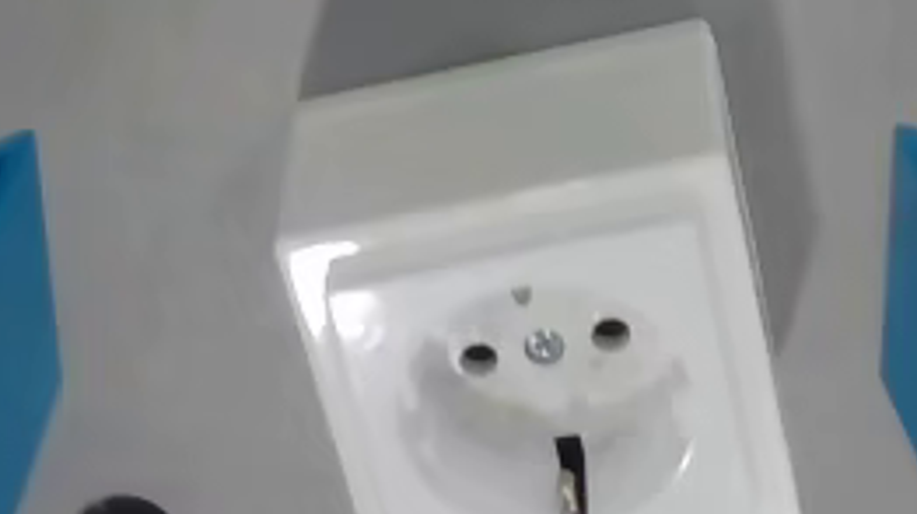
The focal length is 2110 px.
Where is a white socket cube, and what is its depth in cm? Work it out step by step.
Position in the image: (512, 243)
Endpoints: (309, 353), (754, 274)
Size in the image = sqrt((754 - 309)^2 + (353 - 274)^2) = 452 px
True size: about 6.0 cm
Distance = focal length * true size / size in the image = 2110 * 6.0 / 452 = 28.0 cm
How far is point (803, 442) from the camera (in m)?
0.346
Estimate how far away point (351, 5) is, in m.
0.313
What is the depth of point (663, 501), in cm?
29.4
